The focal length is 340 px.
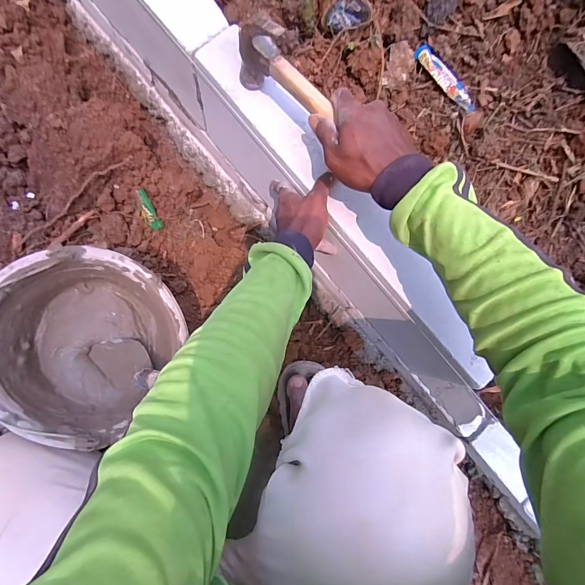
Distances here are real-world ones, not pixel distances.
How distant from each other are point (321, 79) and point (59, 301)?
552 millimetres

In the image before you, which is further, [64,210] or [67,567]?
[64,210]

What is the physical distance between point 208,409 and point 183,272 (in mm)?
398

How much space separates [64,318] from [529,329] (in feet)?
1.922

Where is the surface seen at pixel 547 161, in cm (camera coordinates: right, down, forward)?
(41.7, -21.2, 57.2)

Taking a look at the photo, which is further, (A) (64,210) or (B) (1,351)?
(A) (64,210)

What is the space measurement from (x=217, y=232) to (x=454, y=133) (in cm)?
46.1

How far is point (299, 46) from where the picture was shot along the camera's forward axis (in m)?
0.587

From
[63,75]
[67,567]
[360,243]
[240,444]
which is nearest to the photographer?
[67,567]

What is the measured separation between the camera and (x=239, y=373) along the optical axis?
11.33 inches

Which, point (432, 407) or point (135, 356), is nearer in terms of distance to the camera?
point (135, 356)

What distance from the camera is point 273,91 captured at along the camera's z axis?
18.82 inches

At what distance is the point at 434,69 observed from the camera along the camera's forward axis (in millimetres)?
591

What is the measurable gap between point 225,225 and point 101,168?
0.762ft

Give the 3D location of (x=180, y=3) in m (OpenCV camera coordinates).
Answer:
(-0.151, -0.387, 0.485)

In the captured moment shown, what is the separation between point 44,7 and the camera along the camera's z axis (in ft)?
2.385

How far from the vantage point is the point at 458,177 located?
13.25 inches

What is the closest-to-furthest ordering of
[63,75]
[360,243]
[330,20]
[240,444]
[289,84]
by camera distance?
1. [240,444]
2. [289,84]
3. [360,243]
4. [330,20]
5. [63,75]

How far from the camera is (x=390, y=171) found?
340 millimetres

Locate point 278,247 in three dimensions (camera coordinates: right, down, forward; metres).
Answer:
(-0.015, -0.050, 0.394)

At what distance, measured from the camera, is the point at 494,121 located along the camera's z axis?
59.5 centimetres

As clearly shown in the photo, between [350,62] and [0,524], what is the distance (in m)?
0.829

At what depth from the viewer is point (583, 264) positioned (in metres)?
0.572
